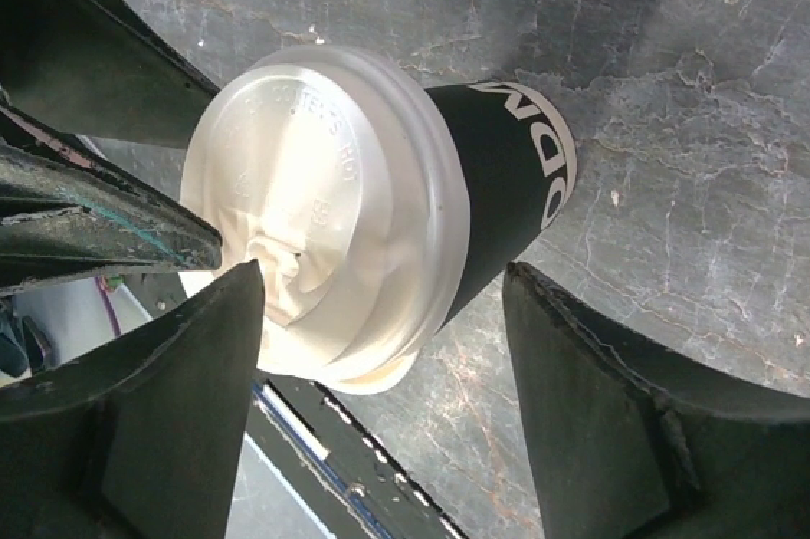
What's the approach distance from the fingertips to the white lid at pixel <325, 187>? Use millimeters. In the pointing direction, the distance still to close between the jaws and the white lid at pixel <325, 187> is 15 mm.
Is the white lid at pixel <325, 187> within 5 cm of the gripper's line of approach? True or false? True.
